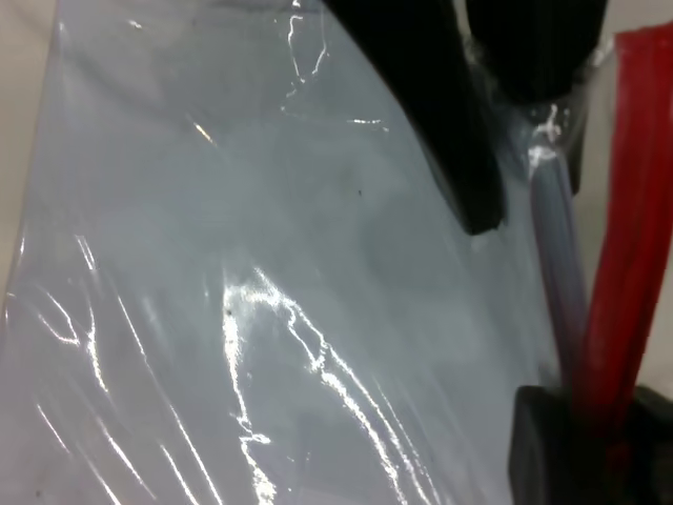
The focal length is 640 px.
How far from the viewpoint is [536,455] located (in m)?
0.103

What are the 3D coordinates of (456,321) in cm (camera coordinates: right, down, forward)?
(4.3, 2.2, 22.0)

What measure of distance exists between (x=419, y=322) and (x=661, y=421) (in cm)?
11.6

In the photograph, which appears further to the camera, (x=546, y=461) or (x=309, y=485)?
(x=309, y=485)

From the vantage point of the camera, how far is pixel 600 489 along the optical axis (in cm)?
9.1

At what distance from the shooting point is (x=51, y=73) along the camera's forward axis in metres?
0.228

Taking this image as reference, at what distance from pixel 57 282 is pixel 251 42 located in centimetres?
10.9

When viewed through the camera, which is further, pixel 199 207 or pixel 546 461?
pixel 199 207

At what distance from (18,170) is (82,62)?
44mm

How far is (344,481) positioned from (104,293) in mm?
107

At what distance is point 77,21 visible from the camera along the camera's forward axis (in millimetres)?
228

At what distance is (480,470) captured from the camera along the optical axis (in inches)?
8.60

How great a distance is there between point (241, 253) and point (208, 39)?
0.251 ft

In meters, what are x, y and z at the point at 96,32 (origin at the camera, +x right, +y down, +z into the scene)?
(-0.083, -0.080, 0.229)

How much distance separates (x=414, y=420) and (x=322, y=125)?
0.107 meters

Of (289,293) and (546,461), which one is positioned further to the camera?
(289,293)

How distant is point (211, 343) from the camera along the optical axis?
22.5 centimetres

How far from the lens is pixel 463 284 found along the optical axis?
0.220m

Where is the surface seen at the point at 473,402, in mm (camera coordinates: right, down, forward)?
(49, 49, 219)

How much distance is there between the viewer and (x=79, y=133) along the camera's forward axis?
0.227m

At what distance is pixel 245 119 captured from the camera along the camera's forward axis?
0.226 m
